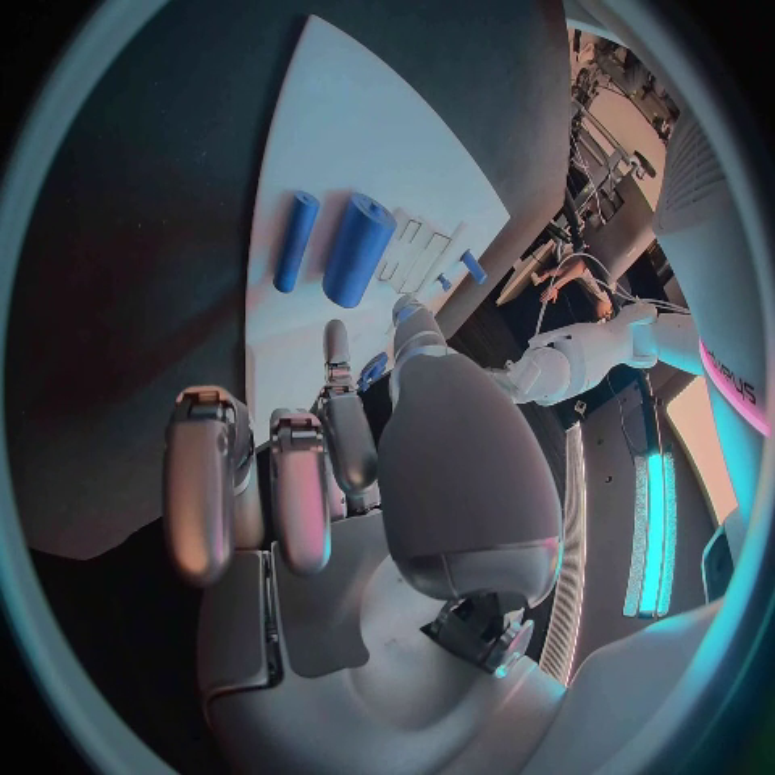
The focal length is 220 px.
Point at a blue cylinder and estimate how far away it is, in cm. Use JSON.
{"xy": [305, 209], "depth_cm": 9.5}
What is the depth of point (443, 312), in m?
0.468
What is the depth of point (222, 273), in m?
0.097
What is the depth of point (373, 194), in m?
0.124
